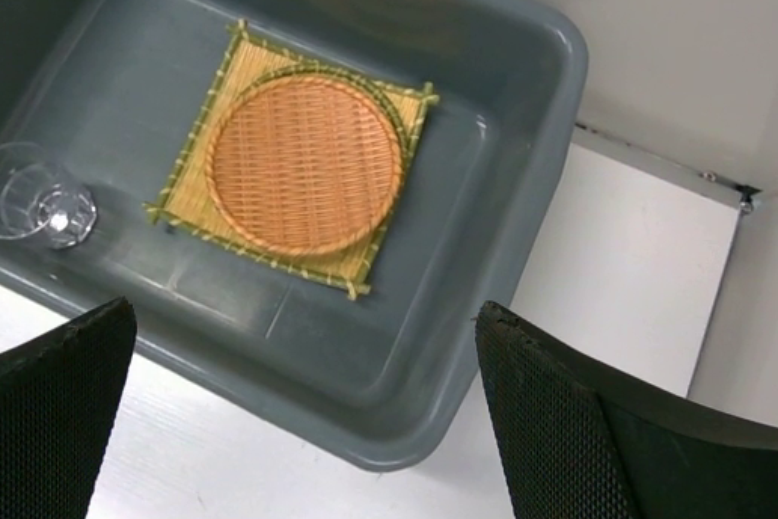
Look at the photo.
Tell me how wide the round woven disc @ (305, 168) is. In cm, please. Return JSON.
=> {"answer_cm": 17.6}
